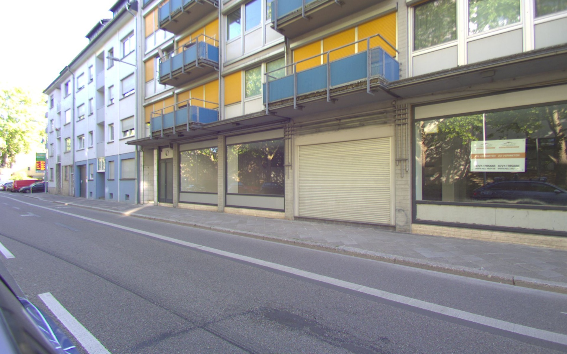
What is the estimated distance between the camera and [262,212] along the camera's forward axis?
11.5m

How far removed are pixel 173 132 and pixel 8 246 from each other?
7.23 metres

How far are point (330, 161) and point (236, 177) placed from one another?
5436 millimetres

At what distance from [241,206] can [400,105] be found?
734cm

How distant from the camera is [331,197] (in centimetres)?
945

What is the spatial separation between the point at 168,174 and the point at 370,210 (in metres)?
11.9

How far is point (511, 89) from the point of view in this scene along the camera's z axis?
6469 millimetres

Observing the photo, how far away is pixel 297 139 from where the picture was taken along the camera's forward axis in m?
10.4

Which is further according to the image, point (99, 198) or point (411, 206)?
point (99, 198)

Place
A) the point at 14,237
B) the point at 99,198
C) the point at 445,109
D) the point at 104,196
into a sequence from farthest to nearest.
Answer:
the point at 99,198, the point at 104,196, the point at 14,237, the point at 445,109

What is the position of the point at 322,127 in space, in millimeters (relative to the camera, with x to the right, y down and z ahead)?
(1440, -1542, 9660)

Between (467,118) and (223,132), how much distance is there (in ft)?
30.0

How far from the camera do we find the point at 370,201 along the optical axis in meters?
8.62

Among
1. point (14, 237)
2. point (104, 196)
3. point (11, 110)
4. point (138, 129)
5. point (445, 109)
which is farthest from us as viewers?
point (11, 110)

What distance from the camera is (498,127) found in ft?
36.3

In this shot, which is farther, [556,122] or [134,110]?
[134,110]

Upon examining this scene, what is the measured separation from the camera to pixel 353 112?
29.4 ft

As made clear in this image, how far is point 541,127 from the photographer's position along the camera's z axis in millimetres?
8971

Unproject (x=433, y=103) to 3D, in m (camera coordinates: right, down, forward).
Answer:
(3.92, -1.80, 7.48)

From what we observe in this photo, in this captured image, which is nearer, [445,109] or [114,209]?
[445,109]

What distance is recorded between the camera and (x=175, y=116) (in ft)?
43.3

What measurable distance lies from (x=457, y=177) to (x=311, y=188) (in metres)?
6.40

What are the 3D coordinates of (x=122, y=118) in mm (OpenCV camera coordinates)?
(-10904, -3942, 20595)
